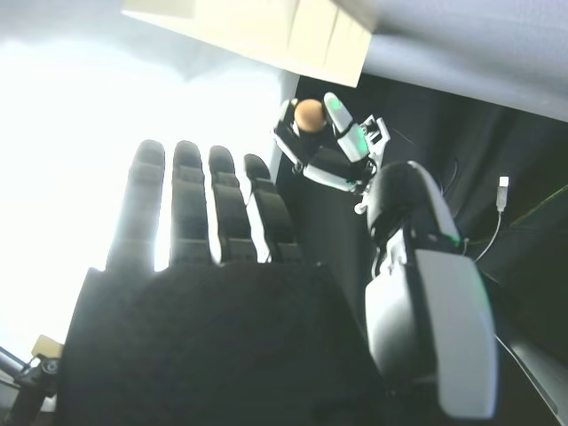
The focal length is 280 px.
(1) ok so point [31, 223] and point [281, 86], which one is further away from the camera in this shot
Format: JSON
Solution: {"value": "point [281, 86]"}
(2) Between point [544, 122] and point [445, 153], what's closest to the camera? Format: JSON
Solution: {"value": "point [544, 122]"}
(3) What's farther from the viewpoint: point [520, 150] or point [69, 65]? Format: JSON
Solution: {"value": "point [520, 150]"}
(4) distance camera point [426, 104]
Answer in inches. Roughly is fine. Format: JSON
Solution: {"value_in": 29}
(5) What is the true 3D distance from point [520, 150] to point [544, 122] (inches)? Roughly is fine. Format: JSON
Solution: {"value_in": 3}
